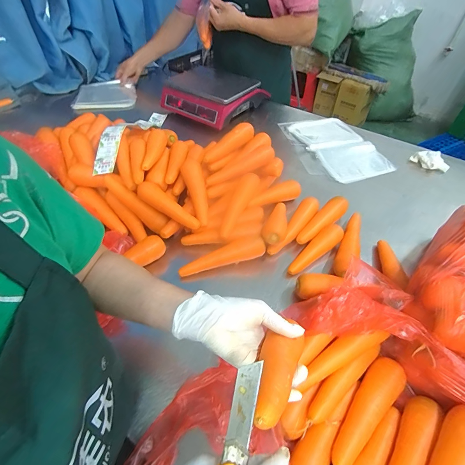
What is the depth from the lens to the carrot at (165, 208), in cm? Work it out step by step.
Opposite edges: (139, 184), (196, 230)
True span parallel to the image plane ≈ 15.8 cm
Span in pixels = sqrt((196 - 139)^2 + (230 - 184)^2) = 73 px
Focal length ≈ 280 px
Distance from the camera = focal length * true span / span in pixels = 280 * 15.8 / 73 = 60.6 cm
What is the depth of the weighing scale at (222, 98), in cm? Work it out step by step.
Opposite edges: (165, 82), (257, 107)
True span parallel to the image plane ≈ 34.9 cm
Span in pixels = sqrt((257 - 165)^2 + (107 - 82)^2) = 95 px
Distance from the camera = focal length * true span / span in pixels = 280 * 34.9 / 95 = 102.9 cm
